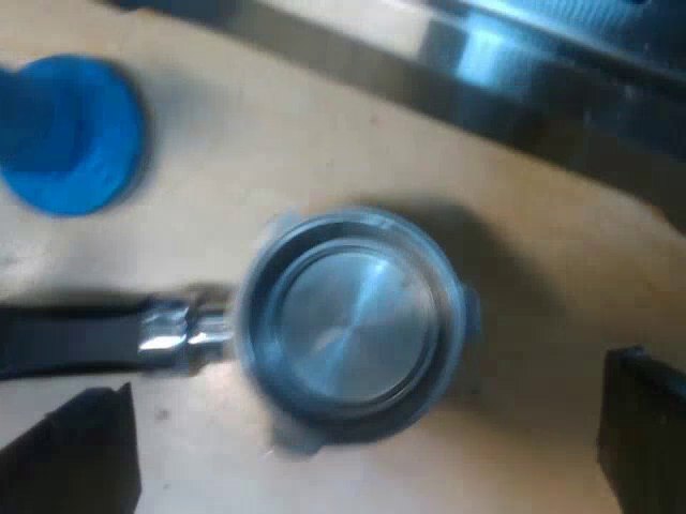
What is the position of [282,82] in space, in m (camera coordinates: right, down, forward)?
(-0.022, -0.058, 0.206)

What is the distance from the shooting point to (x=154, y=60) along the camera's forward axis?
0.695 feet

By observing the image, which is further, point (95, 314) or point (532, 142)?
point (95, 314)

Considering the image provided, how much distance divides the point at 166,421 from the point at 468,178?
0.124 metres

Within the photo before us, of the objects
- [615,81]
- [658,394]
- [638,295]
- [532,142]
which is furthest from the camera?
[638,295]

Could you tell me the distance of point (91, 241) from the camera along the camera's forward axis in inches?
8.50

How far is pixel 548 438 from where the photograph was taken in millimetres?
197

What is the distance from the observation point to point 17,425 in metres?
0.221

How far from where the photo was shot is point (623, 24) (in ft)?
0.457

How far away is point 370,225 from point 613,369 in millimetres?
90

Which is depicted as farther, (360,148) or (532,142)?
(360,148)

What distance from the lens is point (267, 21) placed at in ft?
0.533

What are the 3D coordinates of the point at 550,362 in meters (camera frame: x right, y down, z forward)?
(0.059, 0.028, 0.196)

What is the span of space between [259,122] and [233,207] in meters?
0.028

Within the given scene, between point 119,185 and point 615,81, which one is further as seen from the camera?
point 119,185

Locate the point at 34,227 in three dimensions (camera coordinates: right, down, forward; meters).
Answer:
(-0.105, -0.014, 0.219)

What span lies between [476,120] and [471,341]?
67 millimetres

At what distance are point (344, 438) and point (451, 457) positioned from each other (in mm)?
46

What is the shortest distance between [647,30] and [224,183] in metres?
0.127

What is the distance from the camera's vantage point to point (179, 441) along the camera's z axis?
0.213m

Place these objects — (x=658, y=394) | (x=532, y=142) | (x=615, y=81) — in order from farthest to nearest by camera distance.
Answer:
1. (x=532, y=142)
2. (x=615, y=81)
3. (x=658, y=394)

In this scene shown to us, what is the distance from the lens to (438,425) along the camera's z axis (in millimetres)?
201

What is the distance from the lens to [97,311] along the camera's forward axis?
0.640 ft
